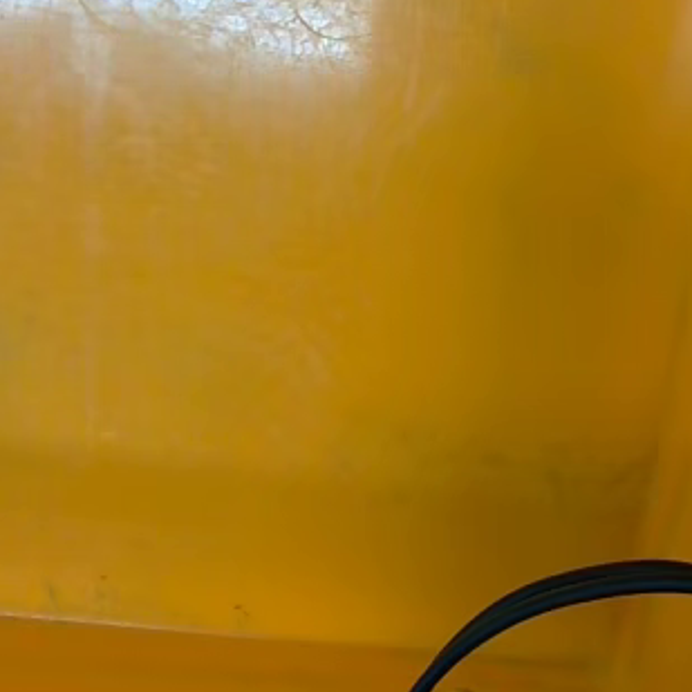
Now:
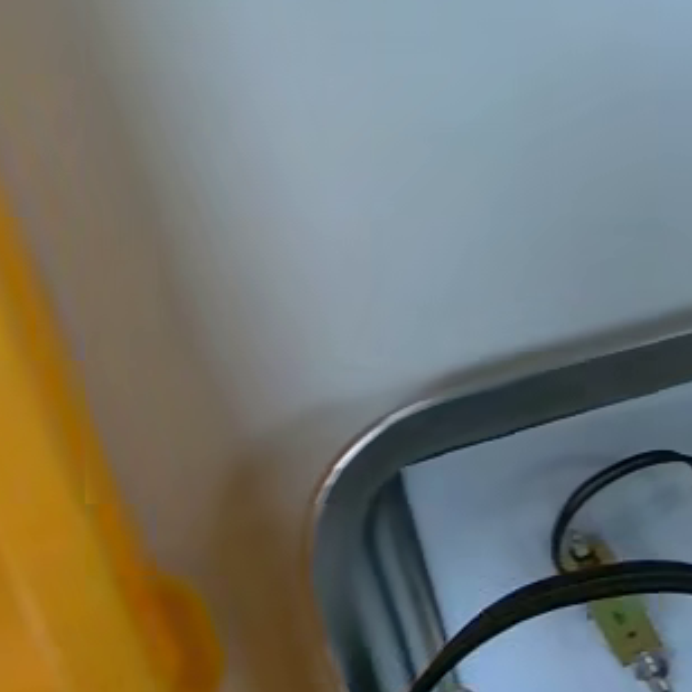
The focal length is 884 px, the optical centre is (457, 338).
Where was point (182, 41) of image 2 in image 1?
out of view
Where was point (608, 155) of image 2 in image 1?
out of view
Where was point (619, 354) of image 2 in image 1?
out of view
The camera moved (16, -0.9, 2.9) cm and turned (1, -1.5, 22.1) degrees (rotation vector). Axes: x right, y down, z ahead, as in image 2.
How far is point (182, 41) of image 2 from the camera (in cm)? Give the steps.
Same point in image 1: out of view, so can't triangulate
Estimated depth ≈ 19.4 cm
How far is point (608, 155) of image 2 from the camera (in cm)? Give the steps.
Same point in image 1: out of view, so can't triangulate
Estimated depth ≈ 21.3 cm
